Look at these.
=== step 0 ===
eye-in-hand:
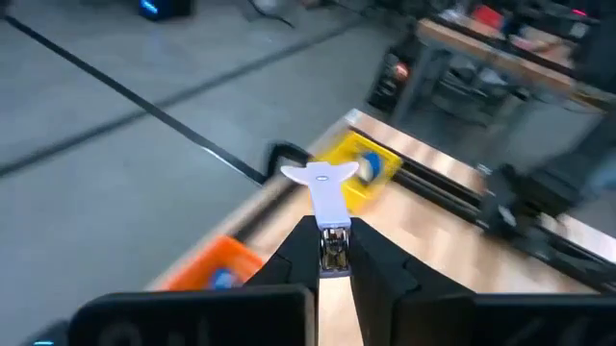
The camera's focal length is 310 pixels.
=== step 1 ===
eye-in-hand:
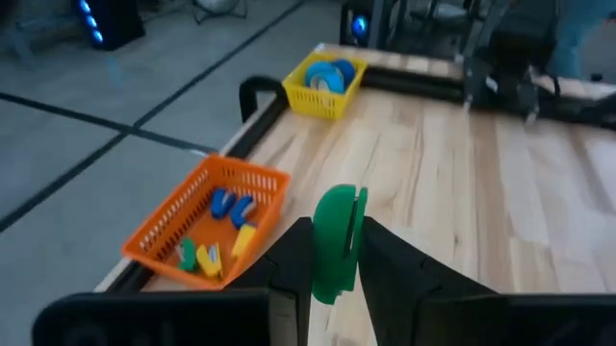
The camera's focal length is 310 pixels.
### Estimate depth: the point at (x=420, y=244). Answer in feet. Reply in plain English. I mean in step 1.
The distance from the camera to the point at (x=420, y=244) is 1.2 ft.

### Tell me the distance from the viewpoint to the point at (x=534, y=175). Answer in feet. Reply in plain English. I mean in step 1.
Seen from the camera, the point at (x=534, y=175) lies at a depth of 1.4 ft.

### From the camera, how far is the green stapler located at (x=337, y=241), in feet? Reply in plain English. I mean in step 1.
The distance between the lens and the green stapler located at (x=337, y=241) is 0.3 ft.

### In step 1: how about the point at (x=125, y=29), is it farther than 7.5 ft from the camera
yes

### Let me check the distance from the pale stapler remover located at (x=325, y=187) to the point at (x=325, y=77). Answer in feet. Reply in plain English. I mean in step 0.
The pale stapler remover located at (x=325, y=187) and the point at (x=325, y=77) are 9.3 ft apart.

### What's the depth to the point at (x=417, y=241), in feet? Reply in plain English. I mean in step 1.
The point at (x=417, y=241) sits 1.2 ft from the camera.

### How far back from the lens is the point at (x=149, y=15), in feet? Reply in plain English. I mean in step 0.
The distance from the camera to the point at (x=149, y=15) is 9.5 ft.

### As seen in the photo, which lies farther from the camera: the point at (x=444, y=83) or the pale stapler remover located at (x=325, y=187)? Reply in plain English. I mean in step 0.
As for the point at (x=444, y=83) and the pale stapler remover located at (x=325, y=187), the farther away is the point at (x=444, y=83).

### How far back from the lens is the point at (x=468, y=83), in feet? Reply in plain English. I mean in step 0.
The picture puts the point at (x=468, y=83) at a depth of 8.8 ft.

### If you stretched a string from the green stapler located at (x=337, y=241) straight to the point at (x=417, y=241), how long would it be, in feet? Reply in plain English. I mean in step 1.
The distance separating the green stapler located at (x=337, y=241) and the point at (x=417, y=241) is roughly 0.9 ft.

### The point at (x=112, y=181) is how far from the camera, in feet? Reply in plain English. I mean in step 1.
The camera is separated from the point at (x=112, y=181) by 5.4 ft.

